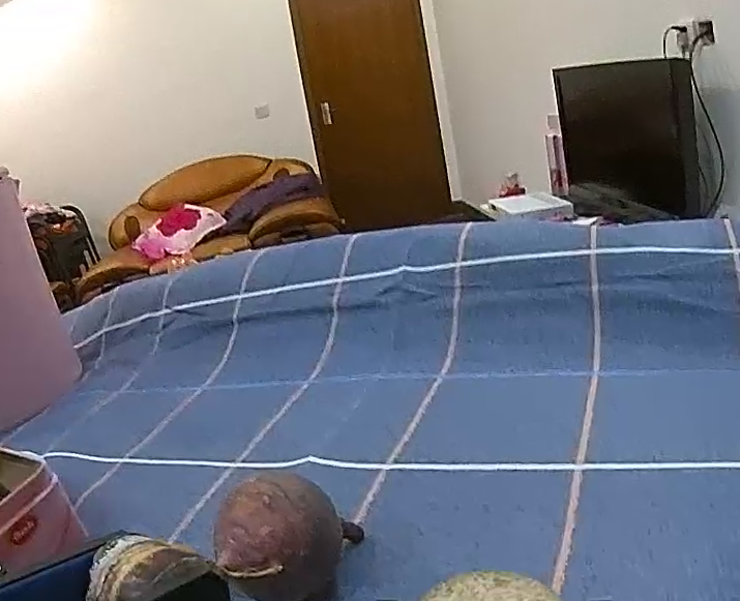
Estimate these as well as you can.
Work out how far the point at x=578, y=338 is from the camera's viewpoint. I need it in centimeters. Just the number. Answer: 36.1
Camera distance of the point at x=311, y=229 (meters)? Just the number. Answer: 3.466
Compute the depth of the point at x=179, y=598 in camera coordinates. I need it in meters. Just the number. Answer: 0.135
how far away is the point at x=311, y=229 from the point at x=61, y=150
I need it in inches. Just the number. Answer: 83.9
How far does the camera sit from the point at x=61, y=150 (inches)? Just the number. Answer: 161.4
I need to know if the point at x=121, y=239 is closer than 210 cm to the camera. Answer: no
